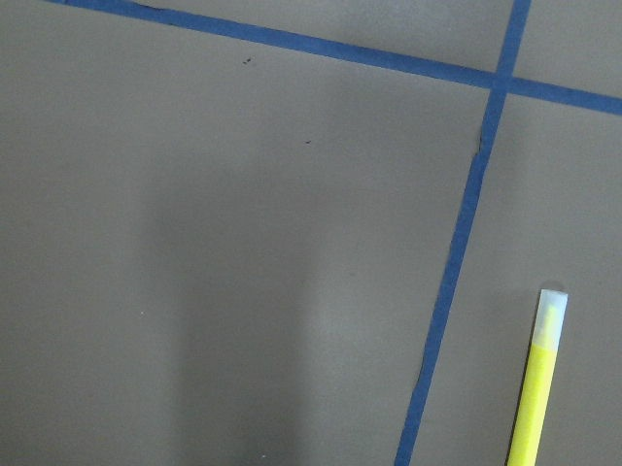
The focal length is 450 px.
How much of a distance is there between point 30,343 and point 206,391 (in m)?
0.124

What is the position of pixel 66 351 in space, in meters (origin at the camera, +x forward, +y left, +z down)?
(0.300, 0.164, 0.081)

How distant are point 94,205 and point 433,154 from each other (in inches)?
8.48

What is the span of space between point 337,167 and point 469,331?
0.131m

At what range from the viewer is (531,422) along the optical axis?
28.2cm

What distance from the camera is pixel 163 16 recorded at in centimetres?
27.3

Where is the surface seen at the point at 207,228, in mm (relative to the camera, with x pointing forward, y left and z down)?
(285, 66, -2)

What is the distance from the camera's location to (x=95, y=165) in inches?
11.24

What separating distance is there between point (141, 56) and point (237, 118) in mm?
71

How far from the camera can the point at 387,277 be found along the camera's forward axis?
0.280 meters

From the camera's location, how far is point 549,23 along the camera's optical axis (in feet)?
0.844

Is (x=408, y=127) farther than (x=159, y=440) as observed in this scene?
No

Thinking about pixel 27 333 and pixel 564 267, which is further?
pixel 27 333

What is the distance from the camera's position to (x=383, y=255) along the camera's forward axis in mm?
278

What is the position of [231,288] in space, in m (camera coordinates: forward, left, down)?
(0.288, 0.051, 0.037)

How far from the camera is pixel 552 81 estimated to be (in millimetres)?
260

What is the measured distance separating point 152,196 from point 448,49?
0.201 m

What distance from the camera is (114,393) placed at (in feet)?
0.988

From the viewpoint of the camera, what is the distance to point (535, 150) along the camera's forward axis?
0.265 m

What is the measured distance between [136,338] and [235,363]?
6.8 cm
